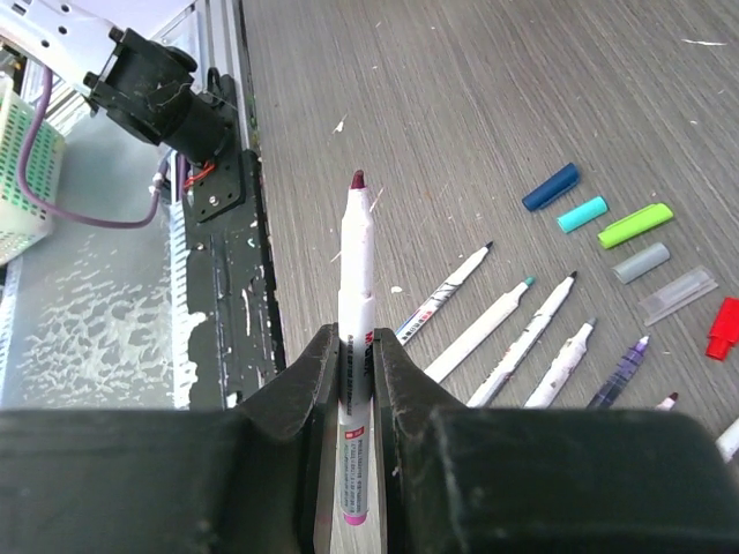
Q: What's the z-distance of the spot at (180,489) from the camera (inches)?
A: 1.2 inches
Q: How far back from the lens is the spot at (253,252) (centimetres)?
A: 45.7 centimetres
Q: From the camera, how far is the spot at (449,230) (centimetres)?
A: 35.6 centimetres
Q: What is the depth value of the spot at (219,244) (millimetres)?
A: 485 millimetres
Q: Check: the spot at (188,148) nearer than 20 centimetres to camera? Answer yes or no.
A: no
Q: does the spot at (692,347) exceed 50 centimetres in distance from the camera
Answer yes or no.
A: no
